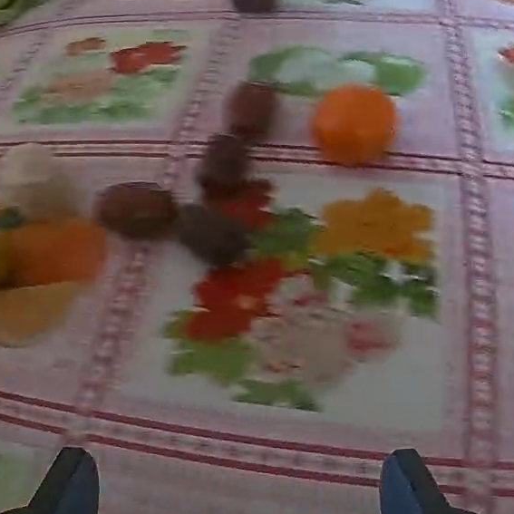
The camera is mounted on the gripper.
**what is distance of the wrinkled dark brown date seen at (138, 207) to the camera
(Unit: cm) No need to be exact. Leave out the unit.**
19

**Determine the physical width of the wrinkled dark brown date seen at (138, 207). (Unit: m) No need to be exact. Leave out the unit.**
0.02

